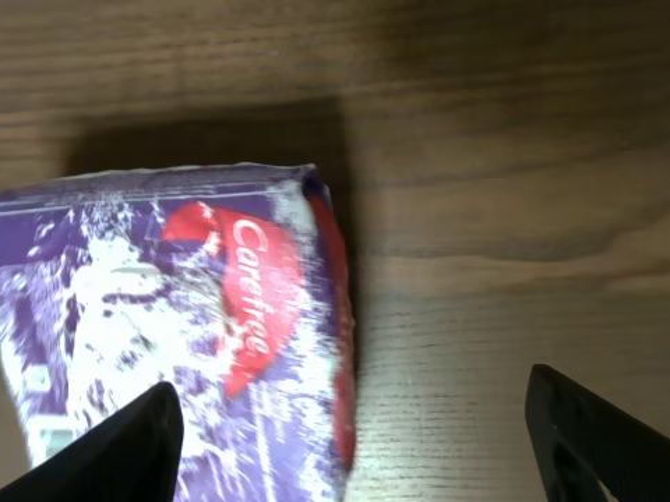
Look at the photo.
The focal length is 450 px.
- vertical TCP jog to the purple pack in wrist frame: 9 millimetres up
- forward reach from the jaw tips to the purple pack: 49 millimetres
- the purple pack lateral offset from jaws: 53 millimetres to the left
